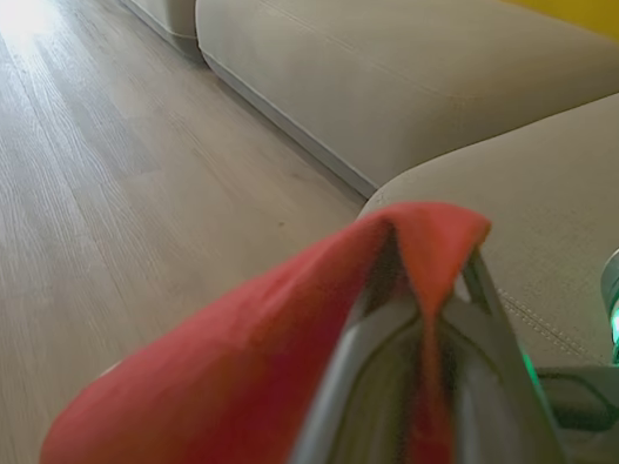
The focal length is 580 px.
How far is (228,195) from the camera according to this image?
4.098 feet

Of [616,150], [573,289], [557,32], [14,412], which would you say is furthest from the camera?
[557,32]

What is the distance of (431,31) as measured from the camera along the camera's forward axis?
1013mm

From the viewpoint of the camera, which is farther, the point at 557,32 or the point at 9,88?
the point at 9,88

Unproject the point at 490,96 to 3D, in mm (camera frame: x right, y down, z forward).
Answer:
(276, -209, 849)

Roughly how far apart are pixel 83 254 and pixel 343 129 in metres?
0.497

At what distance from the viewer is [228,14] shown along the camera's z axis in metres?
1.419

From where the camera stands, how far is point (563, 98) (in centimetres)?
90.4

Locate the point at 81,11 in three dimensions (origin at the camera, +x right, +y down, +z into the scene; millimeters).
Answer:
(-873, -860, 2368)

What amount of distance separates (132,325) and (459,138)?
0.571 meters

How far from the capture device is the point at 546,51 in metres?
0.943

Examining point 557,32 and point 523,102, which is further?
point 557,32

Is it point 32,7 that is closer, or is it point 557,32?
point 557,32

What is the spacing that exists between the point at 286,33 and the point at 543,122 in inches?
26.30

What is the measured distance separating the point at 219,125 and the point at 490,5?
0.732 meters

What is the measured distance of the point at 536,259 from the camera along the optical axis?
487 mm

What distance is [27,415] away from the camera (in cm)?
84.9

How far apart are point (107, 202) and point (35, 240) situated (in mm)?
146

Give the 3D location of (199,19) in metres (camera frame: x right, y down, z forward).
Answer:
(-0.296, -0.572, 1.587)

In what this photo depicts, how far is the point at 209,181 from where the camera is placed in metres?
1.291

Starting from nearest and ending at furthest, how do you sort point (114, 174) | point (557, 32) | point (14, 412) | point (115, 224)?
point (14, 412), point (557, 32), point (115, 224), point (114, 174)

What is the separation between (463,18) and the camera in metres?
1.071

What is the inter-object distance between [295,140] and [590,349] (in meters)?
1.092
